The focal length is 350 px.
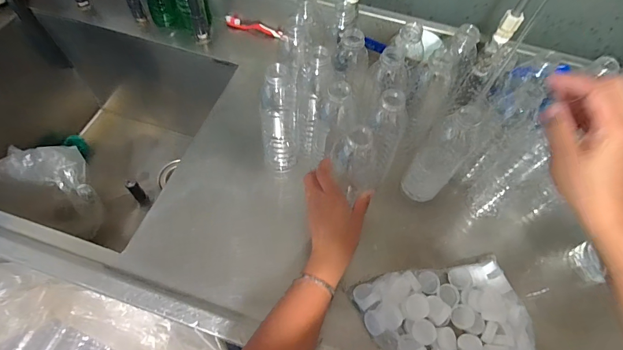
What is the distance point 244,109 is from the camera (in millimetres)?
663

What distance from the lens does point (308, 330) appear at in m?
0.37

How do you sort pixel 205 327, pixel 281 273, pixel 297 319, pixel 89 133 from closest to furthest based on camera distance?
pixel 297 319
pixel 205 327
pixel 281 273
pixel 89 133

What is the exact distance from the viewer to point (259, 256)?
1.805 feet

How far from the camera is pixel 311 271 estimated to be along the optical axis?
0.42 metres

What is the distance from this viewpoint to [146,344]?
748 millimetres

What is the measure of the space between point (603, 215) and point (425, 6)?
56.6cm

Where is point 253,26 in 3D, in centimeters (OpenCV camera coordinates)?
(-12.9, -33.3, 77.7)

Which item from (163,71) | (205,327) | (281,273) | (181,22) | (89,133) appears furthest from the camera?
(89,133)

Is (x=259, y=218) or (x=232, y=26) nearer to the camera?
(x=259, y=218)

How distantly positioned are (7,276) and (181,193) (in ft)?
1.54

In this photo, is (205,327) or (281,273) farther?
(281,273)

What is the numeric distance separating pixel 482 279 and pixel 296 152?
348 mm

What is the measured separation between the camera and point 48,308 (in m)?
0.67

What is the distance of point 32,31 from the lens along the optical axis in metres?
0.81

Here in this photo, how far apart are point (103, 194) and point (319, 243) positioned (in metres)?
0.92

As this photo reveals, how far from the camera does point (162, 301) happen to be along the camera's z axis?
0.48 meters

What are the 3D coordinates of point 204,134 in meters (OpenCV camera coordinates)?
(-0.199, -0.076, 0.641)

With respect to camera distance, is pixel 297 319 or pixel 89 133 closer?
pixel 297 319

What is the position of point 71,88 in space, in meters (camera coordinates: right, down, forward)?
(-0.681, -0.245, 0.981)

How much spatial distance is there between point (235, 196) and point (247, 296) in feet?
0.57

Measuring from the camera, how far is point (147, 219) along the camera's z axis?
541mm

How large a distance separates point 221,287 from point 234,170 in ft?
0.68
